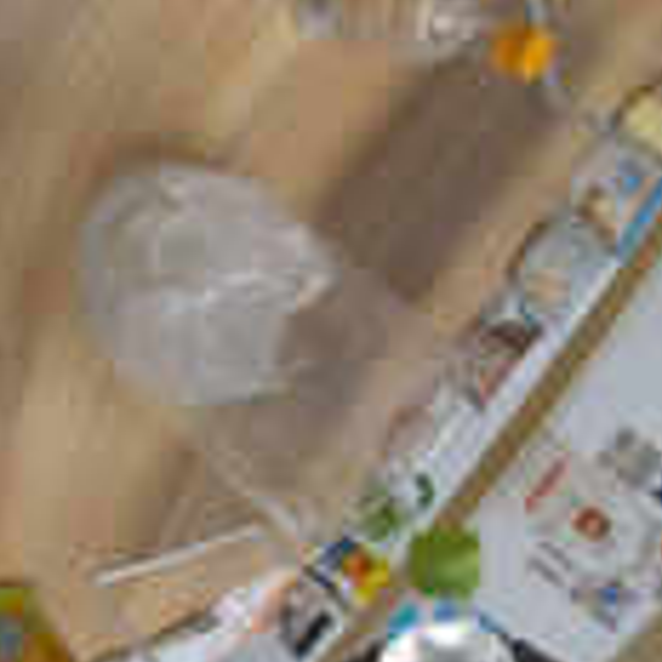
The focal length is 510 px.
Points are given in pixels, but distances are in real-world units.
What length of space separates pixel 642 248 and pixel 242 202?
0.134 metres

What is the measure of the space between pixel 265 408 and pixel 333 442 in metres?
0.018

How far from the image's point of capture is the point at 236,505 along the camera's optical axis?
1.294ft

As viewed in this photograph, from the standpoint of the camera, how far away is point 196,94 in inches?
6.58

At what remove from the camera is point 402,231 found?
342 mm

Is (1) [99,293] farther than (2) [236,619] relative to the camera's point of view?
No

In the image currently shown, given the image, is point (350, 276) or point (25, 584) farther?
point (25, 584)

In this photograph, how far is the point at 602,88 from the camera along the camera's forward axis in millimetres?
428

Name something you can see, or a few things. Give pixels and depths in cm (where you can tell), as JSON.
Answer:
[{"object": "yellow cylindrical can", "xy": [31, 659]}, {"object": "orange cap", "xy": [522, 54], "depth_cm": 12.4}, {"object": "clear tumbler", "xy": [225, 322]}, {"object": "bench", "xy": [54, 111]}]

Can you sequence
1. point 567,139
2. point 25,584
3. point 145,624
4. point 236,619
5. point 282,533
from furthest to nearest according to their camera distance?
point 236,619, point 282,533, point 567,139, point 145,624, point 25,584

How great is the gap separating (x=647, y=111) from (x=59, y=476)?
2.244 ft

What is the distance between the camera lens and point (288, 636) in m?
0.679

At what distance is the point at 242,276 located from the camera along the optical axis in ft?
0.399

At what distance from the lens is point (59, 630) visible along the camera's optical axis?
0.890 ft

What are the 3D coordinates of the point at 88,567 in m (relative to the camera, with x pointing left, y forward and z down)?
(0.167, 0.271, 0.142)

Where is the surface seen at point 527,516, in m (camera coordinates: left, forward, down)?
(-0.076, 0.176, 0.073)

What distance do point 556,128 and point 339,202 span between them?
0.279 metres

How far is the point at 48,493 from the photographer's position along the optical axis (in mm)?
216
